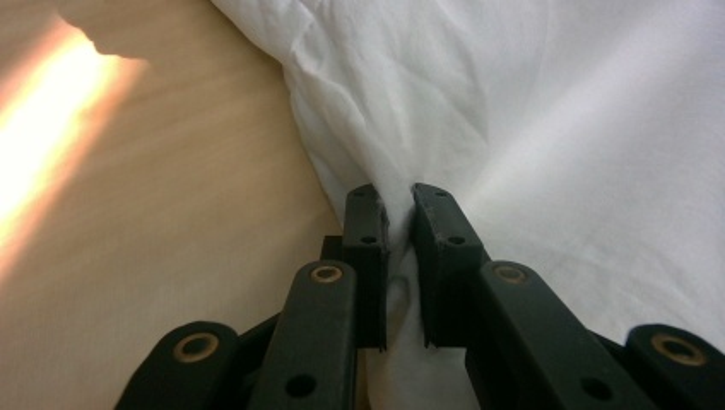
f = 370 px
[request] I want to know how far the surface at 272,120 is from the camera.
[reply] 12.4 centimeters
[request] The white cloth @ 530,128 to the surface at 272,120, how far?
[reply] 9.4 centimeters
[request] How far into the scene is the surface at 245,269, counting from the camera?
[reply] 10.6 centimeters
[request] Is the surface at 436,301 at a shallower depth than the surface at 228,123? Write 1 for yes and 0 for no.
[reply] 1
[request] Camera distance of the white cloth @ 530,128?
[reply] 13.8 centimeters
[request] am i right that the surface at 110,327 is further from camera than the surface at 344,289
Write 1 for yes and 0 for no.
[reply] 1
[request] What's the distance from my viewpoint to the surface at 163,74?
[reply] 13.8 centimeters
